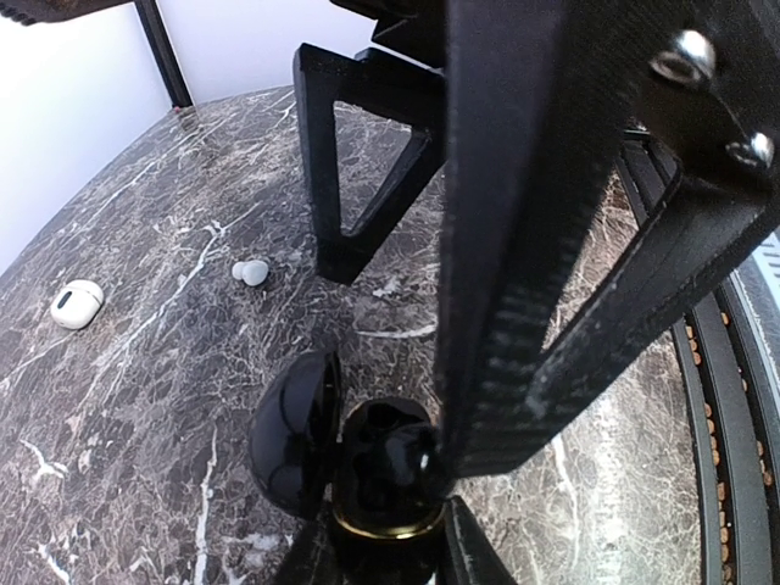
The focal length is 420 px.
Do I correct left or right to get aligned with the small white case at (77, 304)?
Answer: Left
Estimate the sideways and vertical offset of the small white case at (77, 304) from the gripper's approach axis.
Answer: 249 millimeters left, then 33 millimeters down
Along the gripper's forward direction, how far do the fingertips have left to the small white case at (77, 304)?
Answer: 187 millimeters
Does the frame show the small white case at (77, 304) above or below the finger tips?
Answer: Above
